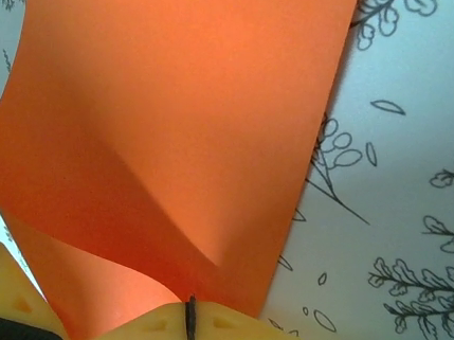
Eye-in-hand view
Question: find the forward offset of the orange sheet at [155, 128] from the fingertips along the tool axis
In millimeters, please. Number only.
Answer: 25

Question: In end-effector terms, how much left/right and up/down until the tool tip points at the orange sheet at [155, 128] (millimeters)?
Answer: 8 left, 38 up

